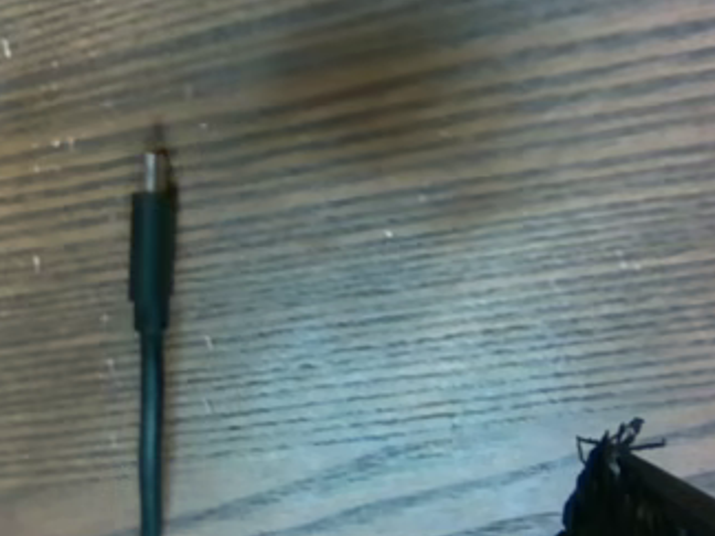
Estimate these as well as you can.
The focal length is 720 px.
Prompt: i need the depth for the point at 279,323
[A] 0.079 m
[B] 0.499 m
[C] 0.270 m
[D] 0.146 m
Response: D

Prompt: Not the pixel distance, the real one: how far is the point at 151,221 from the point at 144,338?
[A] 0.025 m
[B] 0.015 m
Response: A

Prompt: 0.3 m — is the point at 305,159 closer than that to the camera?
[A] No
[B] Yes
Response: B

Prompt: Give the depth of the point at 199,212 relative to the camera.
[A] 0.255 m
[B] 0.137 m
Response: B

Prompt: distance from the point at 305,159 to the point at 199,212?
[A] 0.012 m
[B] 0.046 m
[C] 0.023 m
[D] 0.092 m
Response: C

